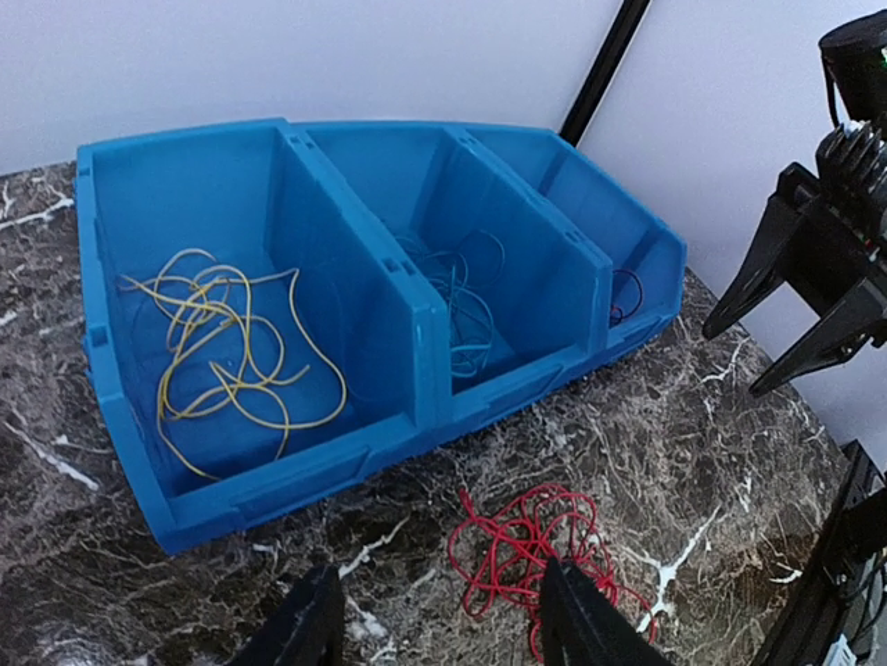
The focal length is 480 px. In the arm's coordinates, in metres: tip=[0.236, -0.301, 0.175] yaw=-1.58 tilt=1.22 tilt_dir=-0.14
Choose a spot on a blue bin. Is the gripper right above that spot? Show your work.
Blue bin: at (355, 204)
Spot straight below the gripper: (338, 655)
Offset right in the image ≈ -0.034 m (as if seen from straight overhead; perspective puts the point's pixel right of the landing spot)
Offset up in the image ≈ 0.215 m
Image right, in the arm's axes = (cos(yaw), sin(yaw)) = (cos(-1.58), sin(-1.58)) = (-0.009, -1.000)
Image up, in the arm's axes = (-sin(yaw), cos(yaw)) = (1.000, -0.009)
Move = offset right · image right + offset up · image up = -0.034 · (-0.009, -1.000) + 0.215 · (1.000, -0.009) = (0.215, 0.032) m
Goal = tip + move = (0.236, -0.301) + (0.215, 0.032) = (0.451, -0.269) m
Length of the move = √(0.215² + 0.032²) = 0.217 m
Lined up (within 0.02 m)? 0.217 ≥ 0.02, so no
